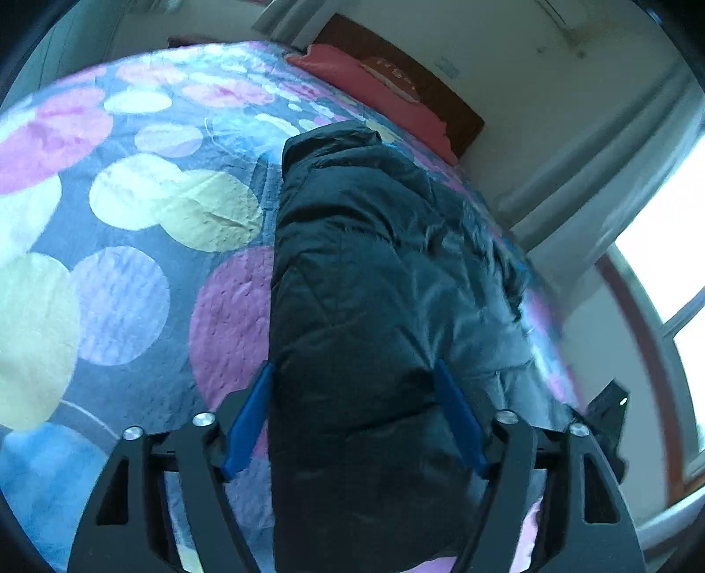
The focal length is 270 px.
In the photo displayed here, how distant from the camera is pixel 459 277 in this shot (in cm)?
16.9

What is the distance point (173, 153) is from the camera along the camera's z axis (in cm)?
18.8

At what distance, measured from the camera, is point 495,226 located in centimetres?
96.9

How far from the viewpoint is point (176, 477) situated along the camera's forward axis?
89 millimetres

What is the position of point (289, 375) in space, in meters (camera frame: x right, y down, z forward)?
(-0.029, 0.034, 0.110)

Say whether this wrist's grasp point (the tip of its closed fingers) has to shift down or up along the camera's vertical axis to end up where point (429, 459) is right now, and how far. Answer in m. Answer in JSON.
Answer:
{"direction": "down", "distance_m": 0.030}

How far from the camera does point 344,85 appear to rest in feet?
3.075

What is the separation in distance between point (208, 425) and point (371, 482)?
0.202ft

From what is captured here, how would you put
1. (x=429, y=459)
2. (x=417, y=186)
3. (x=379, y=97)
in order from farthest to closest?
(x=379, y=97) > (x=417, y=186) > (x=429, y=459)

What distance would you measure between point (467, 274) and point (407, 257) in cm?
5.3

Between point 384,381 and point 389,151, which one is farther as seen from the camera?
point 389,151

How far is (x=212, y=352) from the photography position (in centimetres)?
13.9

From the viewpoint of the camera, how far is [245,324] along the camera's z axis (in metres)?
0.163

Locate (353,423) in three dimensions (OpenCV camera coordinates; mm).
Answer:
(-1, 49, 96)

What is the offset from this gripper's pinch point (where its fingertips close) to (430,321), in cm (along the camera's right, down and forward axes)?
(3.8, -2.1, 0.4)

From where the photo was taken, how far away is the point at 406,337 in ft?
0.391

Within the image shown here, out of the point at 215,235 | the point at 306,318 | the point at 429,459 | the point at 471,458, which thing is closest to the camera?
the point at 471,458

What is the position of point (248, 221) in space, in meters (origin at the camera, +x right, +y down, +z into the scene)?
(-0.092, -0.063, 0.210)

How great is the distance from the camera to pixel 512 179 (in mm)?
1149

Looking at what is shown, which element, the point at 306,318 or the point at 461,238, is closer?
the point at 306,318

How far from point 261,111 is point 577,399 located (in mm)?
1032

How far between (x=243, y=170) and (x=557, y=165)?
3.835 ft

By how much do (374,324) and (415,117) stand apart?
54.95 inches

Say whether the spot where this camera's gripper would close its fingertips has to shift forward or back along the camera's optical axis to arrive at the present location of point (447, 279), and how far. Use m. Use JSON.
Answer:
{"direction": "forward", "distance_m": 0.029}

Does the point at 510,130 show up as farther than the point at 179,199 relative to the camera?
Yes

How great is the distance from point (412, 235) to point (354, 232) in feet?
0.135

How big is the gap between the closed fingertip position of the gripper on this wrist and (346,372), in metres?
0.025
